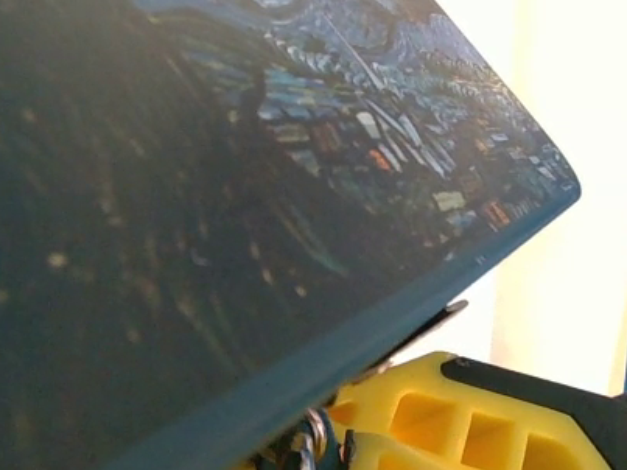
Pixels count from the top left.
If you measured straight from the spot at (549, 50) to the spot at (455, 410) with a ruler, what would you get? Use millimetres. A rough figure will do. Digits only.
Answer:
590
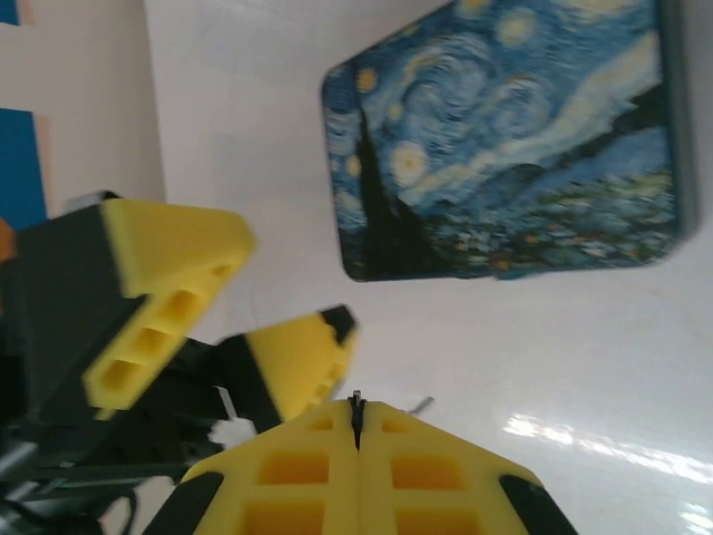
If you measured straight from the spot at (437, 25) to the spot at (469, 459) with a ruler, what would you get? Use millimetres. A rough figure will do. Digits only.
Answer:
203
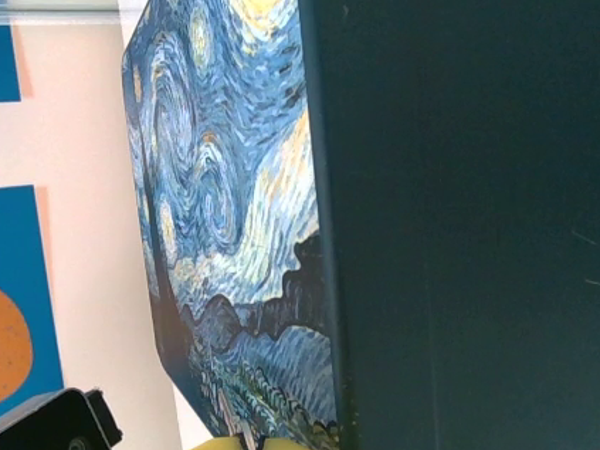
If you measured straight from the spot at (485, 107) to the spot at (322, 274) with a ruler, what would you get? Use millimetres. A rough figure will do. Digits only.
Answer:
38
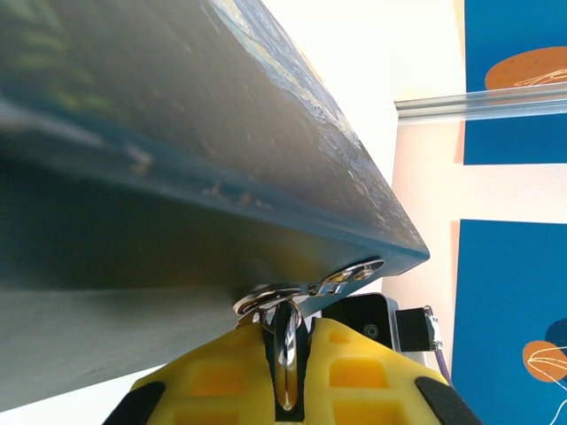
If you measured straight from the spot at (426, 341) to the spot at (104, 258) with a ruler, what would you get? Use millimetres. A rough figure will do. Digits only.
Answer:
189
